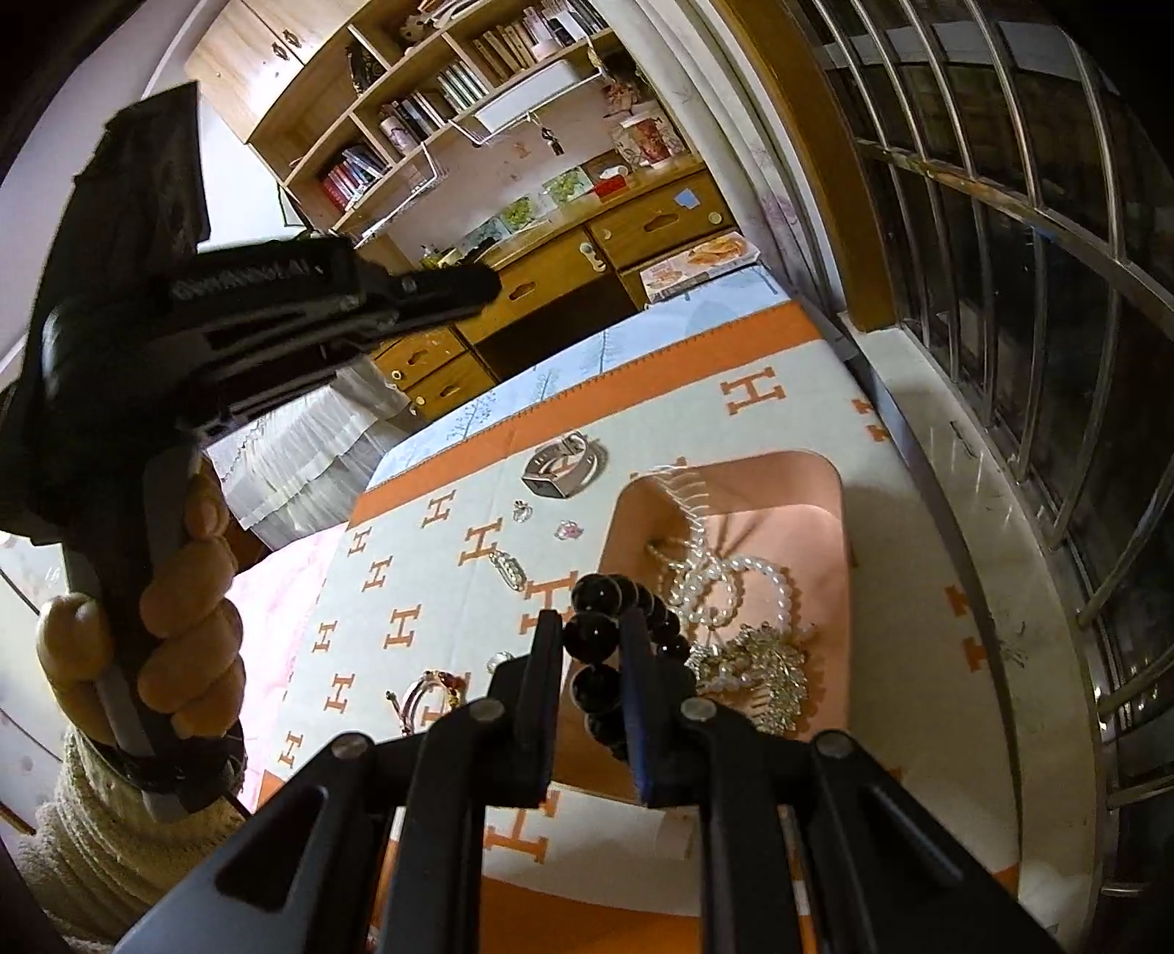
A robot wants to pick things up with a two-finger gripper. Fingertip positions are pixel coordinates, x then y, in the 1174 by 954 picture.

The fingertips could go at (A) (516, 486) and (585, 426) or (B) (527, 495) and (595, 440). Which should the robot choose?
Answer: B

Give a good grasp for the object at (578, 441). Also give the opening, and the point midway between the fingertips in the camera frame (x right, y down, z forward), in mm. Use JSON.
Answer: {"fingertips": [[525, 500], [599, 437]], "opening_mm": 86, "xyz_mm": [-24, -32, 391]}

